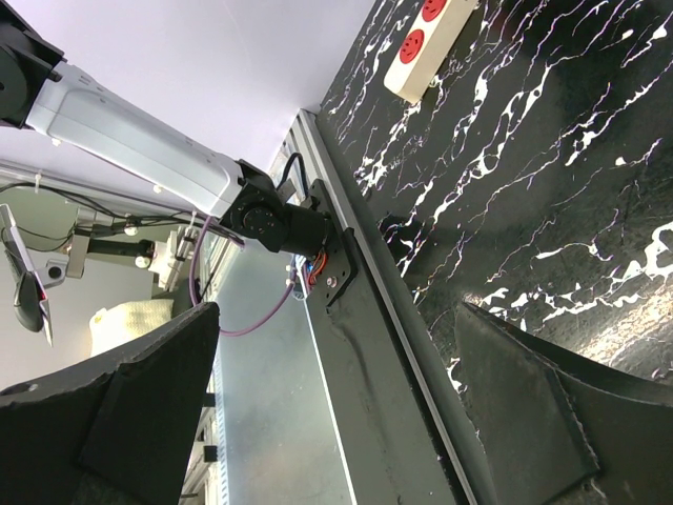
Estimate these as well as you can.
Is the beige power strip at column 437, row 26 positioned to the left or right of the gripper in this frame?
right
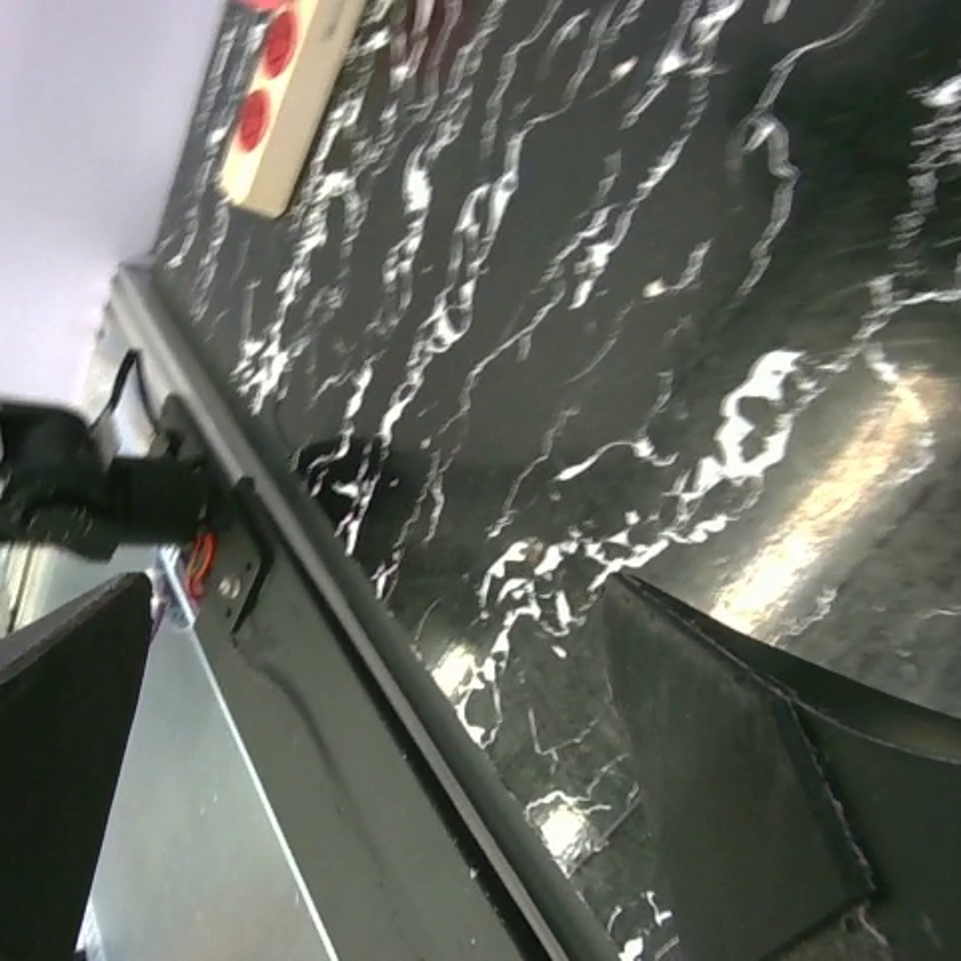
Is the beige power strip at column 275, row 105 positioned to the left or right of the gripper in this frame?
left
